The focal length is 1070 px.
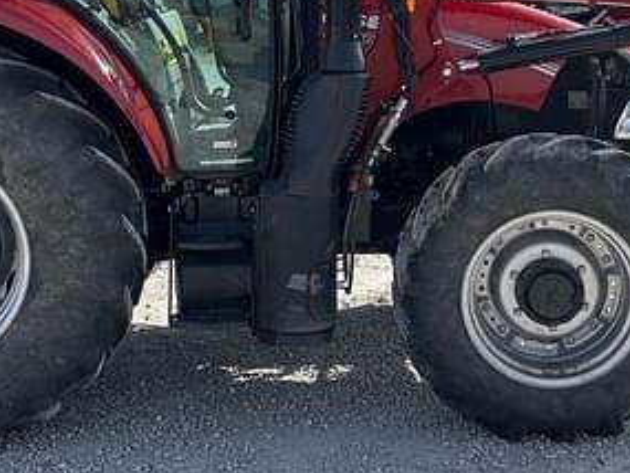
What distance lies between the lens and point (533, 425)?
3.78 meters

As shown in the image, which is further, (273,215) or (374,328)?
(374,328)

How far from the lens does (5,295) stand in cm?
380

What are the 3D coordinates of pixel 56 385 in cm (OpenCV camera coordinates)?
(-87, 50, 371)

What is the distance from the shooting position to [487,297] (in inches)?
150

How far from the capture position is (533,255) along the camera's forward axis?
379 centimetres

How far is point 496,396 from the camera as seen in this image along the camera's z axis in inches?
148

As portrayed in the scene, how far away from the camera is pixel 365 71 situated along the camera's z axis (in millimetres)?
3935

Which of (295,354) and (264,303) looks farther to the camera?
(295,354)

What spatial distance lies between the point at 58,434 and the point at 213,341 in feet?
3.49

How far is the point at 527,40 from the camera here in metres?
4.11

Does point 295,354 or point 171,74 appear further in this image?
point 295,354

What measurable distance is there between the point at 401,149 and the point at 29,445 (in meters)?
1.83

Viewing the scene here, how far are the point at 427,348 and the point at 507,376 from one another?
30cm

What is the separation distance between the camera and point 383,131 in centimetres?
406

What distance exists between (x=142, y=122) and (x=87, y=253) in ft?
1.65

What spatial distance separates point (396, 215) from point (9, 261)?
1515 mm

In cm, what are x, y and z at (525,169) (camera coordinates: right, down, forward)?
(72, -23, 368)

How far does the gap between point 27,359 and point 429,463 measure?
1.39 m

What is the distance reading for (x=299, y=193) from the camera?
3876mm

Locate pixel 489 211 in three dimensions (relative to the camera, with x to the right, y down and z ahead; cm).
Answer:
(60, -9, 369)
